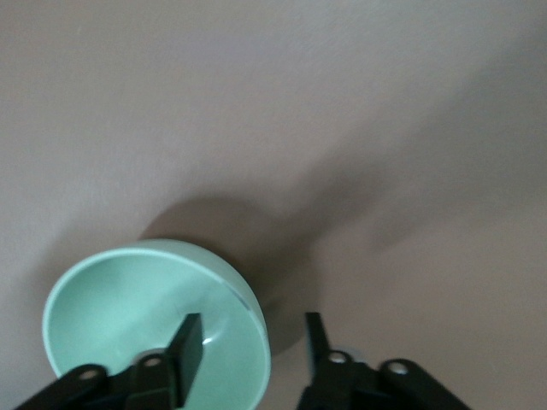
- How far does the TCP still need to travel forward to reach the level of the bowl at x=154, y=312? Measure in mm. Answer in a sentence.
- To be level with the bowl at x=154, y=312, the gripper must still advance 57 millimetres.
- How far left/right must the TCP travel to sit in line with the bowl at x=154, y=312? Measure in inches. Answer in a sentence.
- The arm's lateral step to align the jaws with the bowl at x=154, y=312 is 2.8 inches to the left.
